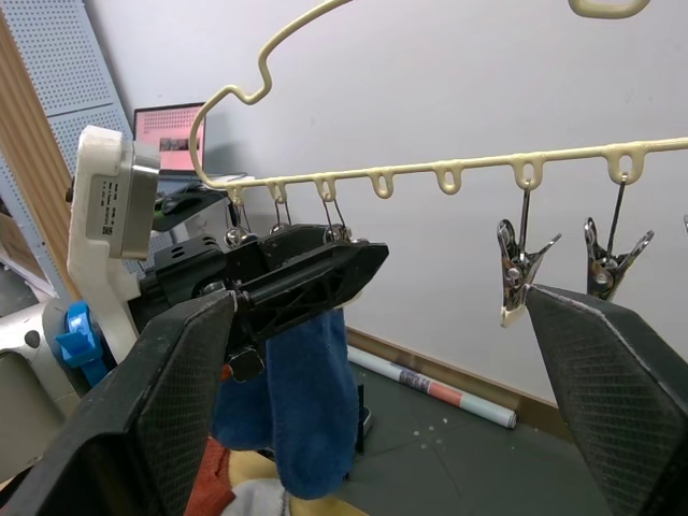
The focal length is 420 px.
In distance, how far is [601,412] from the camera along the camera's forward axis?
75 mm

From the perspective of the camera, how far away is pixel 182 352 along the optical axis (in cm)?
7.3

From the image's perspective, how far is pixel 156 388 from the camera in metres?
0.07

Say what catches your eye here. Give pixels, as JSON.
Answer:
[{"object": "blue sock", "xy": [313, 398]}]

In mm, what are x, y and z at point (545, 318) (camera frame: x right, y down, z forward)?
(47, 15, 98)

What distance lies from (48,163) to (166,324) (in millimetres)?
468

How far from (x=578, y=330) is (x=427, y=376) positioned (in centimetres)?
120.6

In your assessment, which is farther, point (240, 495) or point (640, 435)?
point (240, 495)

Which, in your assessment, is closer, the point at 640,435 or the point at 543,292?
the point at 640,435

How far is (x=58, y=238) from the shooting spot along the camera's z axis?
458 mm

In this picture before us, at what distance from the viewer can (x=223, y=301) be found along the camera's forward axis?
97 millimetres

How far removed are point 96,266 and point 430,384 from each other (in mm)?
1155

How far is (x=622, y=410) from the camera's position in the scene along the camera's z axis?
6.9cm

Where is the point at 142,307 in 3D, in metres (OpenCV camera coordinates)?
(-0.080, 0.021, 0.167)

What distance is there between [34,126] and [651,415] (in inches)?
20.96

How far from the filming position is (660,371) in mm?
64

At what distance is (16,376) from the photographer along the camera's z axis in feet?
0.50

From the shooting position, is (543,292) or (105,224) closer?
(543,292)
